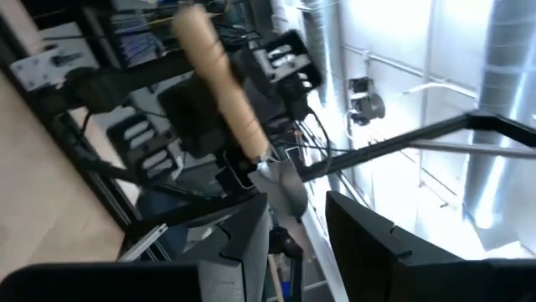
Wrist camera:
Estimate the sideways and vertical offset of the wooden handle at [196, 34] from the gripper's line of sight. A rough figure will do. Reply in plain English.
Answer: It needs 51 mm left and 66 mm up.
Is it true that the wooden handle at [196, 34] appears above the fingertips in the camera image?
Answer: Yes.
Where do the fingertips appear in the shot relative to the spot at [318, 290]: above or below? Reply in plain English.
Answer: In the shot, the fingertips are above the spot at [318, 290].
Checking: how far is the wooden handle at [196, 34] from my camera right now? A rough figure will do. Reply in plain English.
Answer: Depth: 150 mm.
